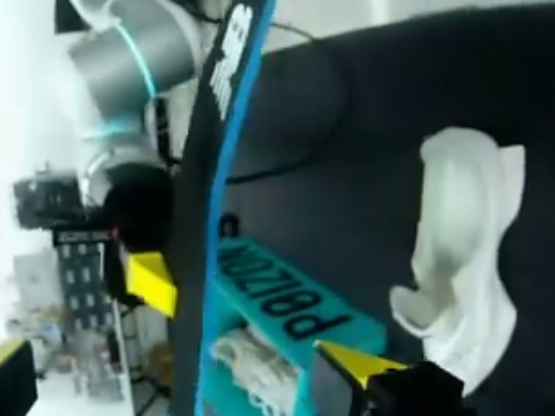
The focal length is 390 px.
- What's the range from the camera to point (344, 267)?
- 58.6cm
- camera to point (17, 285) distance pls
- 240.4cm
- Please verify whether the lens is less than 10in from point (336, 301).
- no
